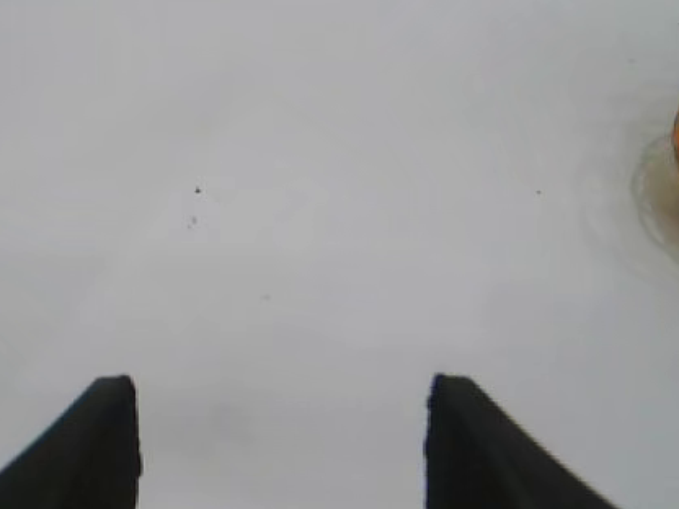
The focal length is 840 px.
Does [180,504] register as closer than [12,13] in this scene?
Yes

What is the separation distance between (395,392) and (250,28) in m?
0.244

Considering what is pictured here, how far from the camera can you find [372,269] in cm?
39.6

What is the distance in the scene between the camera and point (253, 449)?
13.53 inches

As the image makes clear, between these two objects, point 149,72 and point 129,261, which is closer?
point 129,261

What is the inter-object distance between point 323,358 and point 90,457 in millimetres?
275

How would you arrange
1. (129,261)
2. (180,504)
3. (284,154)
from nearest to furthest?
(180,504) < (129,261) < (284,154)

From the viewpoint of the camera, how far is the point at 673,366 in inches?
14.68

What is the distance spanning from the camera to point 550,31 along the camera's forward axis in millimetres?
496

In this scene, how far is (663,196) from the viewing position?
42.7 centimetres

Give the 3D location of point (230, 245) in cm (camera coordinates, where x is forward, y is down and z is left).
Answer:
(40.2, -0.4, 5.2)

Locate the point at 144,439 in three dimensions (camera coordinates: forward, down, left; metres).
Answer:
(0.345, 0.076, 0.080)

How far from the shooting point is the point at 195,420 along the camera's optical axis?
35.0 cm

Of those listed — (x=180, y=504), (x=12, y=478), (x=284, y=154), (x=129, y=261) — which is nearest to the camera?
(x=12, y=478)

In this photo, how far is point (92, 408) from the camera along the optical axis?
0.105 meters

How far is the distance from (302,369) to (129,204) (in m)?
0.125

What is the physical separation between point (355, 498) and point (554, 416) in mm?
90

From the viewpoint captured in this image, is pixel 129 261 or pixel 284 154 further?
pixel 284 154

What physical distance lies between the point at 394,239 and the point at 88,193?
0.154 m

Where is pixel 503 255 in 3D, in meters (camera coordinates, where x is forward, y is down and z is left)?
(0.404, 0.000, -0.077)

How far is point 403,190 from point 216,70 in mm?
132

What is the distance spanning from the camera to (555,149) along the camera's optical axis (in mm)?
443

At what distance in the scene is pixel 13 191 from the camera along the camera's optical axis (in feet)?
1.365
